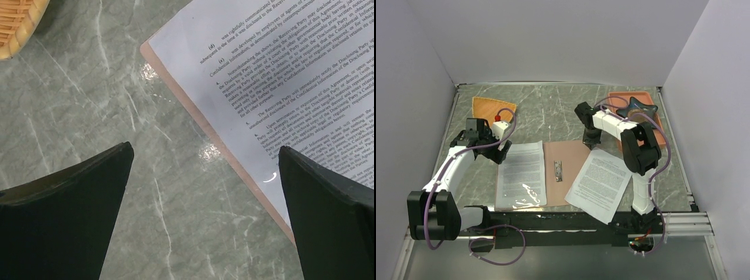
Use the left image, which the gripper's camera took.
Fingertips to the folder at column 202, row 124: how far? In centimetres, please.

8.4 centimetres.

